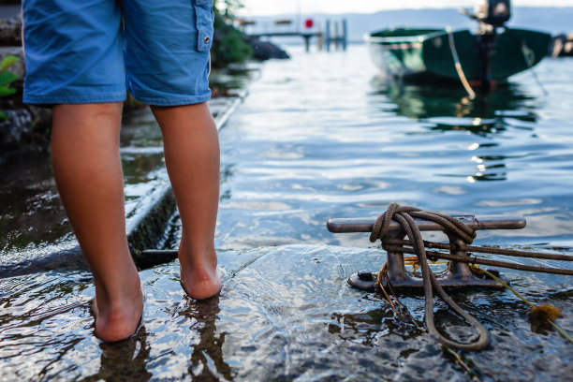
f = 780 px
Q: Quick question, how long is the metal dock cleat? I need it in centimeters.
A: ~29 centimeters
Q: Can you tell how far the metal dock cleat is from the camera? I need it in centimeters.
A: ~117 centimeters
